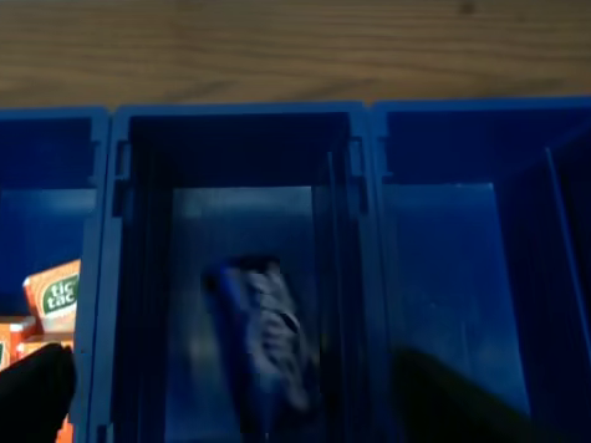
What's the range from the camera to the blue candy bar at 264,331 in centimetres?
17.3
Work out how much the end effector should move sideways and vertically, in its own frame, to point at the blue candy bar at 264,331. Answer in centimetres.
right 1.0; down 4.8
